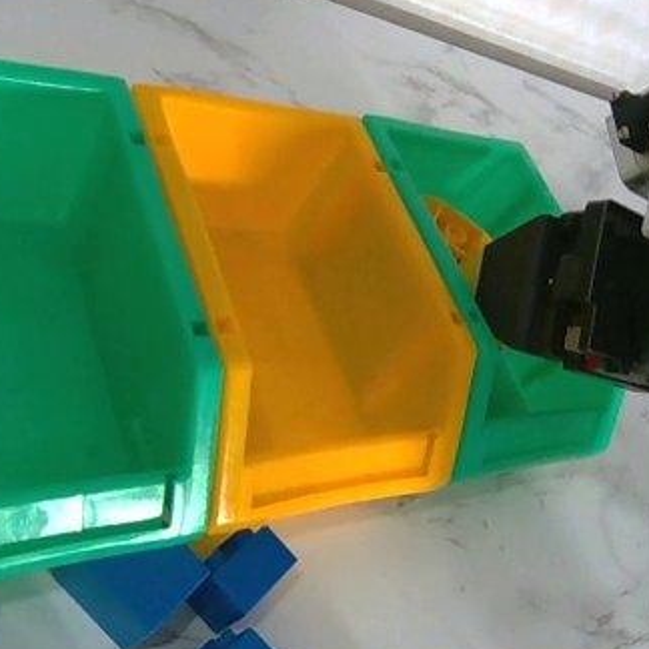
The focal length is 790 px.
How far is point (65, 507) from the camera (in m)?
0.242
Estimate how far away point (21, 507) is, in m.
0.232
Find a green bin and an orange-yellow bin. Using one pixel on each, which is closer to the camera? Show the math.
Green bin: at (5, 371), depth: about 30.8 cm
Orange-yellow bin: at (339, 327), depth: about 39.3 cm
Comparison: 30.8 < 39.3
Answer: green bin
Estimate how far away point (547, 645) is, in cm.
38.6
